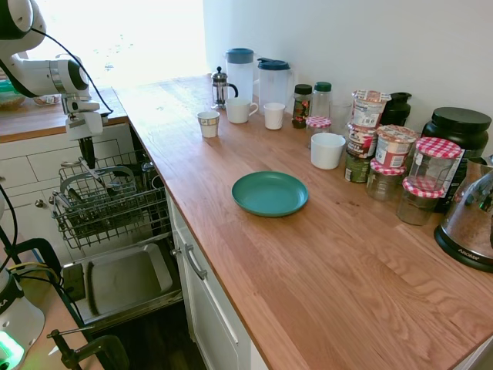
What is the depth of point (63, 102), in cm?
92.0
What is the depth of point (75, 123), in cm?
96.5
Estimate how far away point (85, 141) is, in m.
0.951
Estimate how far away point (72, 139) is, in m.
1.001
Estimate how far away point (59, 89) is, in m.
0.841
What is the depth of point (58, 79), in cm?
82.2
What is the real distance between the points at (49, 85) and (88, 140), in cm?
19.1
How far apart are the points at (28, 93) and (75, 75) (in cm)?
13.8
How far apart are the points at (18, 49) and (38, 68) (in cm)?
15.9
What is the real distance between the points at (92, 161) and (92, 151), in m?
0.033
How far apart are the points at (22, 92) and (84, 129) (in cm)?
17.2
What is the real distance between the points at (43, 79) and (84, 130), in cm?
17.0
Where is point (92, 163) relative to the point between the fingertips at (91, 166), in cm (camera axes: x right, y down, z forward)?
0.9, -1.2, -0.8
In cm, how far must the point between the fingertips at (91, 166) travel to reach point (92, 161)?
2.2
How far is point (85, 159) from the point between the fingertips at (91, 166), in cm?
2.7
